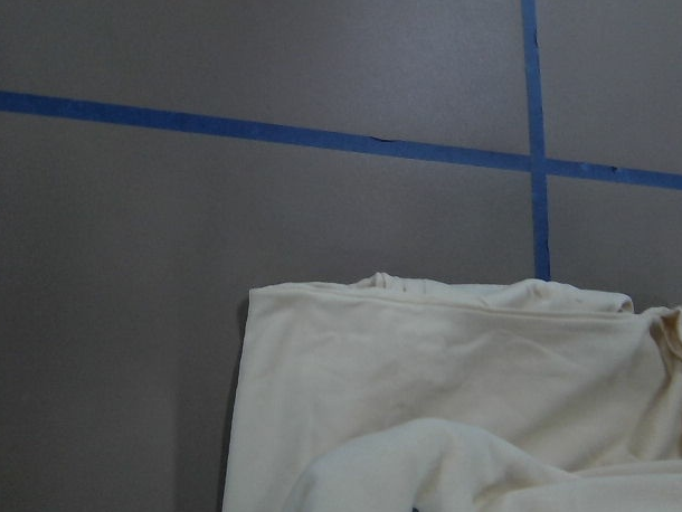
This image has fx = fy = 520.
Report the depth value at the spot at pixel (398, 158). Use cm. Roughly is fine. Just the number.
29
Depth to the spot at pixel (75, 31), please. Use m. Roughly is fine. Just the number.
0.27
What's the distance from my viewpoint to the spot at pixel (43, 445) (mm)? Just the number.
230
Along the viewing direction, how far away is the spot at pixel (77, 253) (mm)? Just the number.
247
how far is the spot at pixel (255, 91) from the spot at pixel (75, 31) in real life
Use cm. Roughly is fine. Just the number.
9
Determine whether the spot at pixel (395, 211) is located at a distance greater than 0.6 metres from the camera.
No
